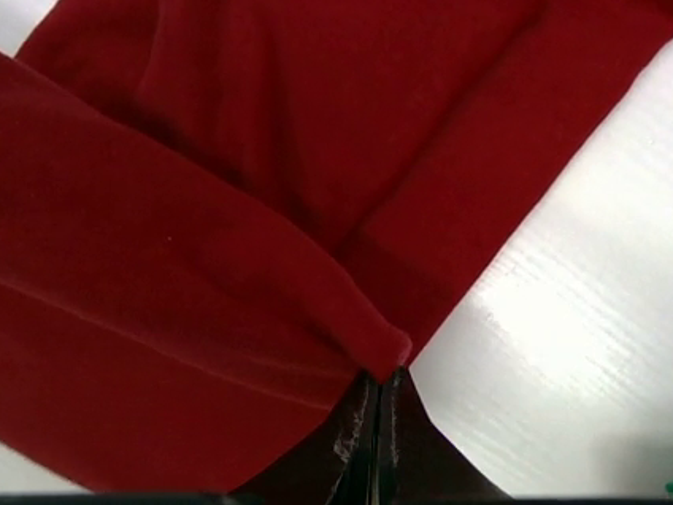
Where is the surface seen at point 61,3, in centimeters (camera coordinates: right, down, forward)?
(-10.3, -9.3, 25.5)

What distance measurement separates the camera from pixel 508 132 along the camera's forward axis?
23.7 cm

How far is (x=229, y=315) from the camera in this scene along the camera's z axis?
16.9cm

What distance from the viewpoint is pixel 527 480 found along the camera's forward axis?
0.25 meters

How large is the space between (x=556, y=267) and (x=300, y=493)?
19.3 cm

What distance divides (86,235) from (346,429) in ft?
0.32

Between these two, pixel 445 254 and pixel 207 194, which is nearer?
pixel 207 194

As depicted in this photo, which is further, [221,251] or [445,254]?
[445,254]

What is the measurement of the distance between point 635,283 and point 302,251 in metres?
0.15

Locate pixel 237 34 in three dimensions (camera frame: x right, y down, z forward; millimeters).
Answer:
(-36, -80, 241)

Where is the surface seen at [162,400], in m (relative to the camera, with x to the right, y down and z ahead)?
(-0.067, 0.057, 0.247)

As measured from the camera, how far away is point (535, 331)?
0.25m

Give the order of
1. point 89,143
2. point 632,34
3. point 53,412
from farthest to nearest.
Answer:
point 53,412, point 632,34, point 89,143

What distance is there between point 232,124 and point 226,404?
0.341 feet

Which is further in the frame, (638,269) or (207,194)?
(638,269)

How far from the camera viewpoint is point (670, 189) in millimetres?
236

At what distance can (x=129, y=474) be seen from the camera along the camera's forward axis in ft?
0.84

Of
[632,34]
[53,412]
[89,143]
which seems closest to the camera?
[89,143]

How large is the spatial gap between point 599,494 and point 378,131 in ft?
0.57

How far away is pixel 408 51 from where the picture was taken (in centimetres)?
23.4

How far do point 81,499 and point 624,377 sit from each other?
0.25 m

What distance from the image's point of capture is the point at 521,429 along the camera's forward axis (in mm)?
250

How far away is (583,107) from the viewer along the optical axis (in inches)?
9.18
